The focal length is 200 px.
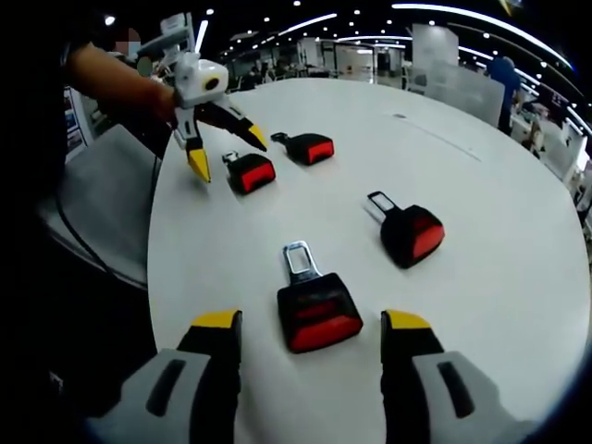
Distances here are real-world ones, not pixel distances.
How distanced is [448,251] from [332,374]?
0.152m

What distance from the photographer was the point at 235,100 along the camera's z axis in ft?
2.959

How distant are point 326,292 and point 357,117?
1.488 feet

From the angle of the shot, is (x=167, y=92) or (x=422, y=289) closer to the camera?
(x=422, y=289)

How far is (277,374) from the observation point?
4.24 inches

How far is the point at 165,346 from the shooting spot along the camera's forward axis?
12.0 centimetres

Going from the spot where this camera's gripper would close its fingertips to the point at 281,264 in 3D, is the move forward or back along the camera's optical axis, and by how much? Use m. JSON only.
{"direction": "forward", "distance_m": 0.044}

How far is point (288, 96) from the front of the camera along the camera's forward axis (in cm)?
70.7

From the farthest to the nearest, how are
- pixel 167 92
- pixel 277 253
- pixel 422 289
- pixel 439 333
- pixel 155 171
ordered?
pixel 155 171 > pixel 167 92 > pixel 277 253 > pixel 422 289 > pixel 439 333

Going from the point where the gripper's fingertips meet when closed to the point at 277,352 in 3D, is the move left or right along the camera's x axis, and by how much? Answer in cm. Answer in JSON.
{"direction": "left", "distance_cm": 2.2}

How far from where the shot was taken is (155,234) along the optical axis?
21.9 centimetres

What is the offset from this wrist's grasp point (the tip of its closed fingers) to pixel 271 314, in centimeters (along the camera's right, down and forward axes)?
(-2.8, 0.6, 1.4)

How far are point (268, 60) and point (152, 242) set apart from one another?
661.0 cm

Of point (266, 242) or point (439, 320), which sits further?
point (266, 242)

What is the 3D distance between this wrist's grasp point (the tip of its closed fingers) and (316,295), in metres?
0.020

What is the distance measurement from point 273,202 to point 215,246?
0.084 metres

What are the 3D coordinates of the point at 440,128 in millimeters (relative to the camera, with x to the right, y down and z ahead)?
(365, -262, 372)

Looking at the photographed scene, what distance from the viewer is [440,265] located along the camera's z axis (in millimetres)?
145

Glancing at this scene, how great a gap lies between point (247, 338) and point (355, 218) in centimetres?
15.0

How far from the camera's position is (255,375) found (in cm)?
10.8

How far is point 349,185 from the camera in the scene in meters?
0.232

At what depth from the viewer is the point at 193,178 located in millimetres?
304

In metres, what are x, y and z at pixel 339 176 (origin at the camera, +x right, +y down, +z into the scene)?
(0.049, -0.067, 0.247)

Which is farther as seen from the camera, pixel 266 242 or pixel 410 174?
pixel 410 174

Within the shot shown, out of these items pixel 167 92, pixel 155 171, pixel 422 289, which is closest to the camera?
pixel 422 289

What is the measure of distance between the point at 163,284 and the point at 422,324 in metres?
0.228

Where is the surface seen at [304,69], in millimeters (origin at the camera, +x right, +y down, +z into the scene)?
(62, -4757, 4501)
